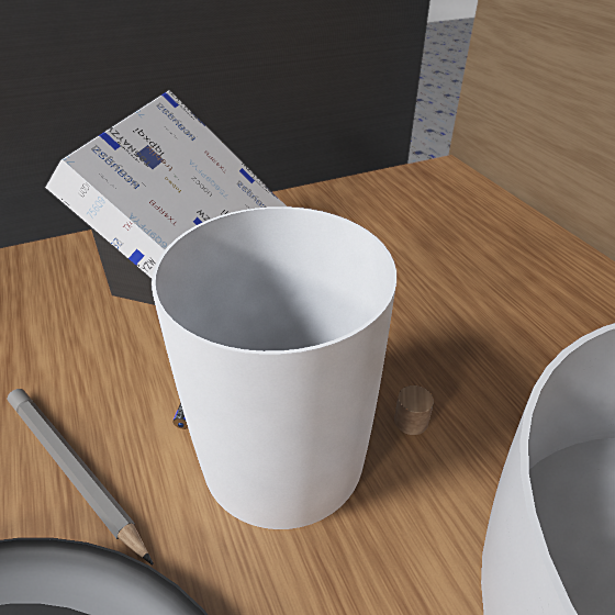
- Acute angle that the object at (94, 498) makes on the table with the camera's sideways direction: 43 degrees
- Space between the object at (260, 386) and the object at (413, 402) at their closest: 22 millimeters
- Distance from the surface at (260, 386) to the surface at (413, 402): 138 millimeters
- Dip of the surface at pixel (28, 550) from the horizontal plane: 42 degrees
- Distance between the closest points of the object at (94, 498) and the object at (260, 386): 39 millimeters
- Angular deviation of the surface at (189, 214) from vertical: 48 degrees
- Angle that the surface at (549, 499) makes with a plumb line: 90 degrees
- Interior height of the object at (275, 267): 126 millimeters
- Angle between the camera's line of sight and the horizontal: 41 degrees
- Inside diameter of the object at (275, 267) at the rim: 96 millimeters
